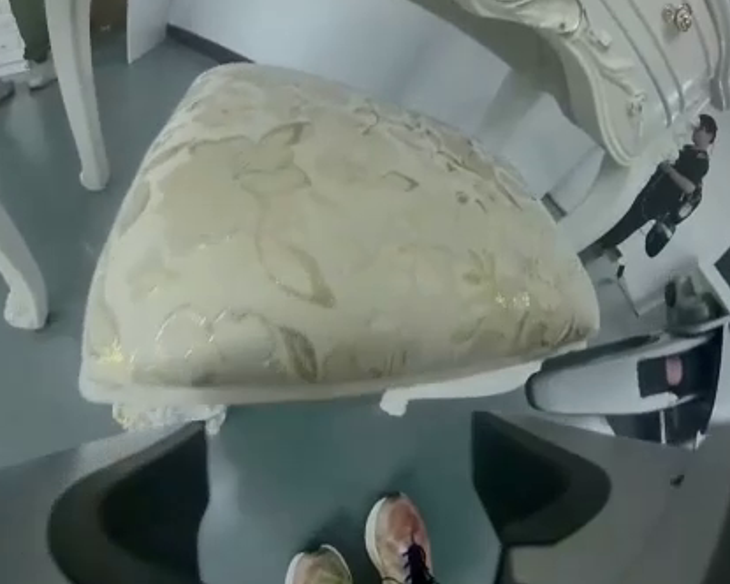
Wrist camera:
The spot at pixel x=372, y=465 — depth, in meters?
0.430 meters
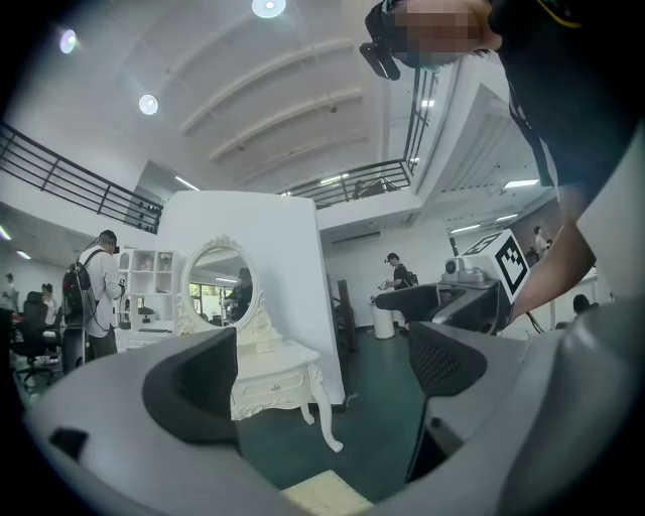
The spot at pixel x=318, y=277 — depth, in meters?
1.307 meters
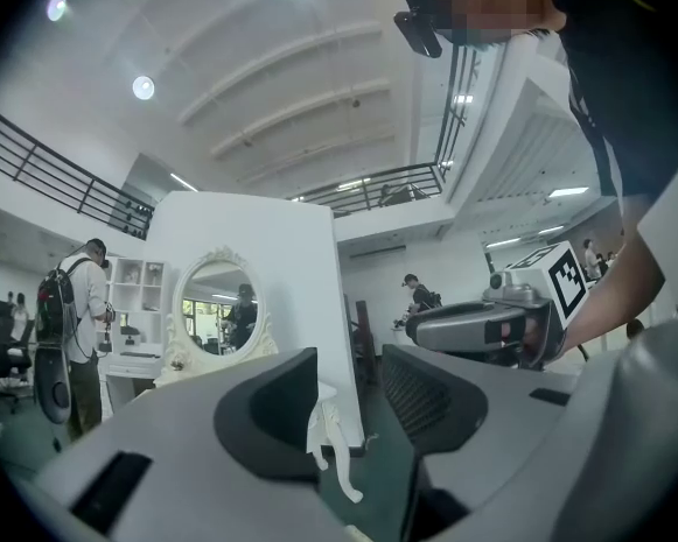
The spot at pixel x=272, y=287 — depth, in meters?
1.369 meters
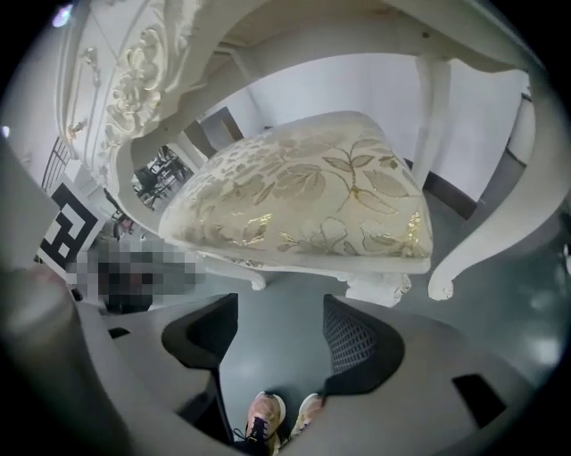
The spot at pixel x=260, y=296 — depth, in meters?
0.467 meters
